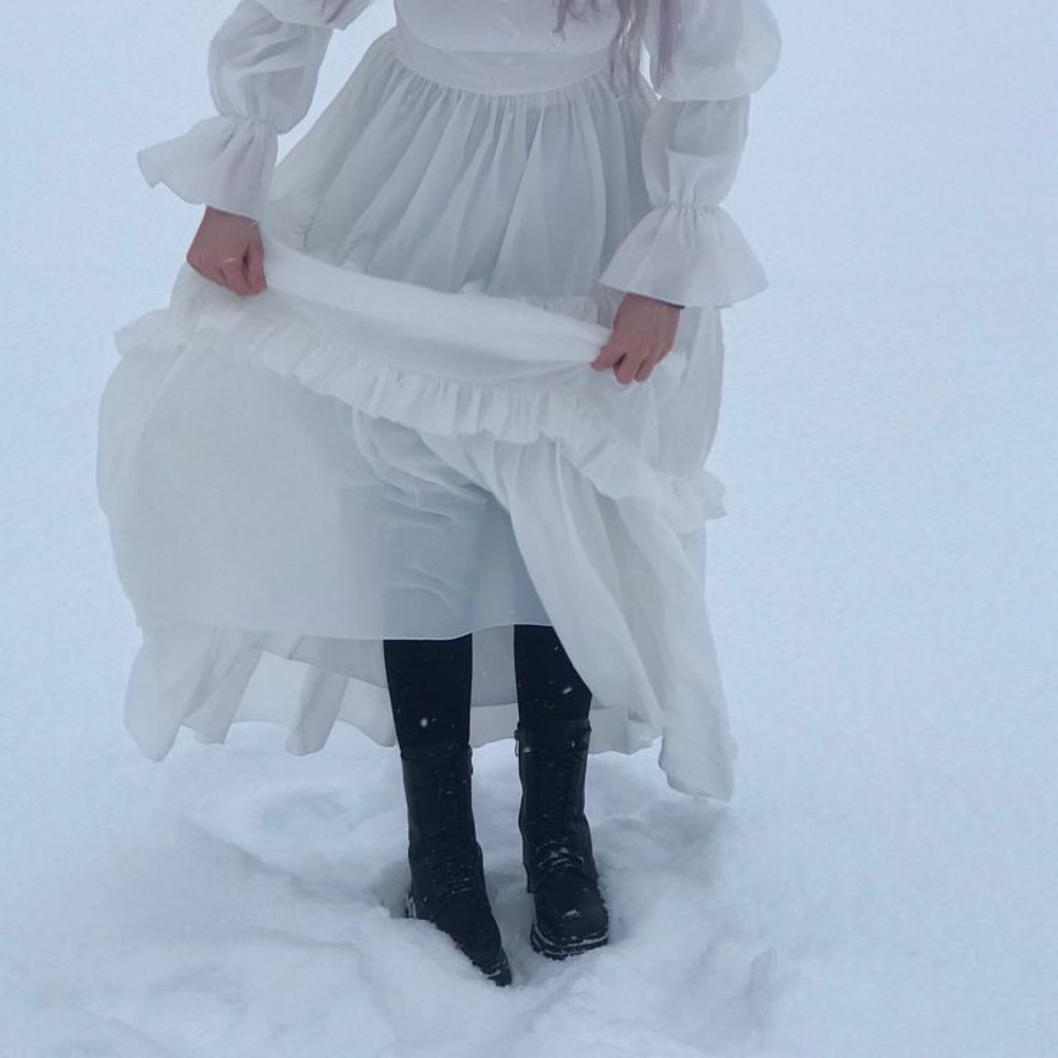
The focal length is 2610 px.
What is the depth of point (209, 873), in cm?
355.5
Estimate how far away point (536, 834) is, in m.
3.539
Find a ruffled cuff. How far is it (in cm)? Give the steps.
Position in the image: (686, 258)
Edges: (614, 253), (759, 263)
Apparent size = √((759 − 614)² + (263 − 253)²) = 145 px
True size ≈ 18.0 cm
Depth = focal length × true size ÷ apparent size = 2610 × 18.0 ÷ 145 = 324.0 cm
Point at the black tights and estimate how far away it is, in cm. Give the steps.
Position in the image: (449, 684)
Edges: (390, 690), (580, 677)
Apparent size = √((580 − 390)² + (690 − 677)²) = 190 px
True size ≈ 25.0 cm
Depth = focal length × true size ÷ apparent size = 2610 × 25.0 ÷ 190 = 343.4 cm
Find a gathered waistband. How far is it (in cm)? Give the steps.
Position in the image: (495, 65)
Edges: (394, 53), (604, 71)
Apparent size = √((604 − 394)² + (71 − 53)²) = 211 px
True size ≈ 26.5 cm
Depth = focal length × true size ÷ apparent size = 2610 × 26.5 ÷ 211 = 327.8 cm
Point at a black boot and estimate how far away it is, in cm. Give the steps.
Position in the image: (450, 854)
Edges: (424, 748), (496, 983)
Apparent size = √((496 − 424)² + (983 − 748)²) = 246 px
True size ≈ 32.6 cm
Depth = focal length × true size ÷ apparent size = 2610 × 32.6 ÷ 246 = 345.9 cm
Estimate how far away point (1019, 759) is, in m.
3.854
